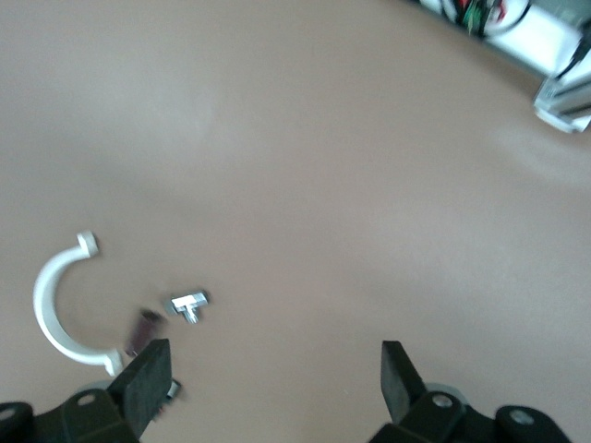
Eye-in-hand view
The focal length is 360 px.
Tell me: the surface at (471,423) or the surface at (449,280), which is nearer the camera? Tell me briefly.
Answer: The surface at (471,423) is closest.
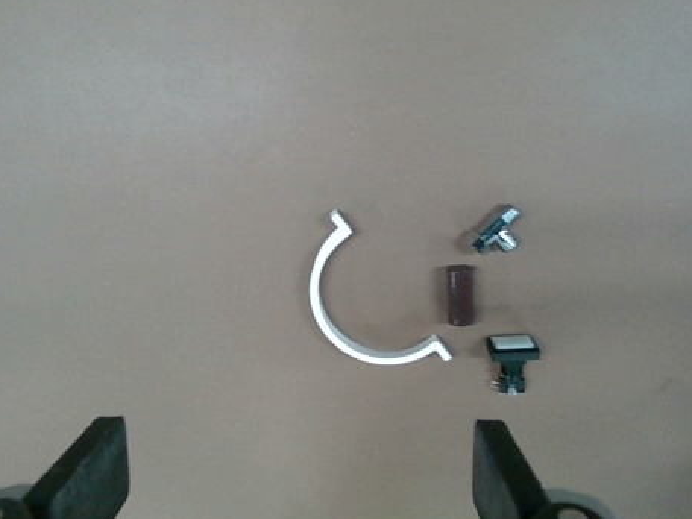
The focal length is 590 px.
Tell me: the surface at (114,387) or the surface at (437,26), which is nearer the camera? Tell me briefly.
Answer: The surface at (437,26) is closest.
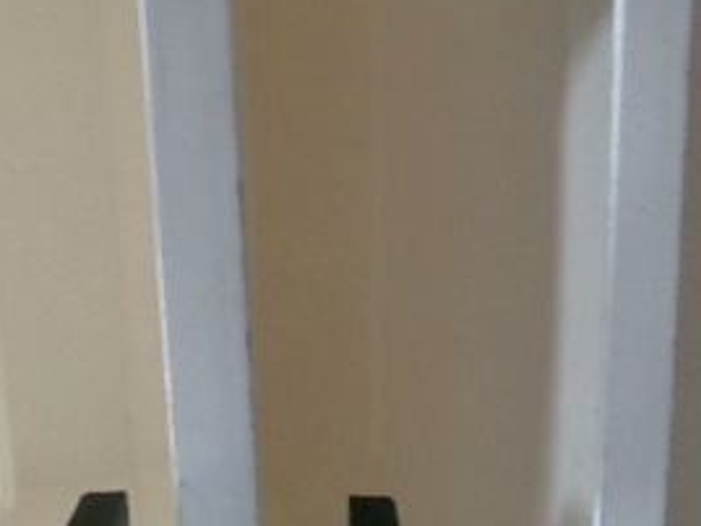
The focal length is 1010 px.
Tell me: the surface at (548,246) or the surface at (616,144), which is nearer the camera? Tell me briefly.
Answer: The surface at (616,144) is closest.
